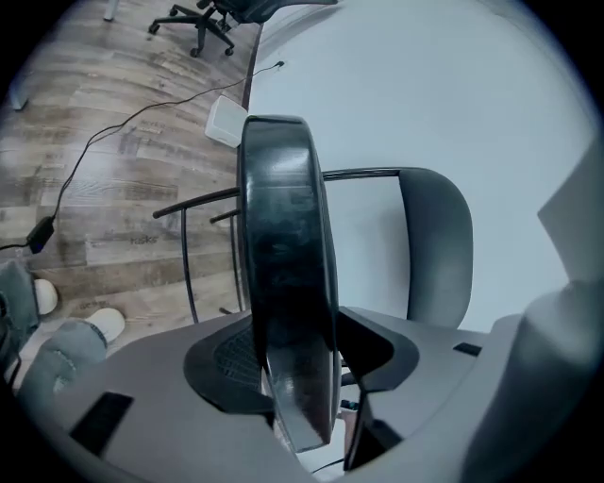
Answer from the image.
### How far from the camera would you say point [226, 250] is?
664 millimetres

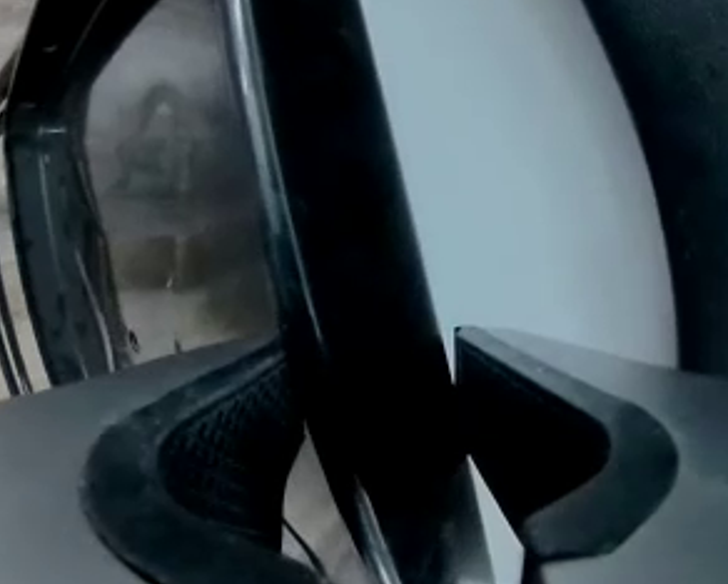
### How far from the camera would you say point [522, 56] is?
111 millimetres

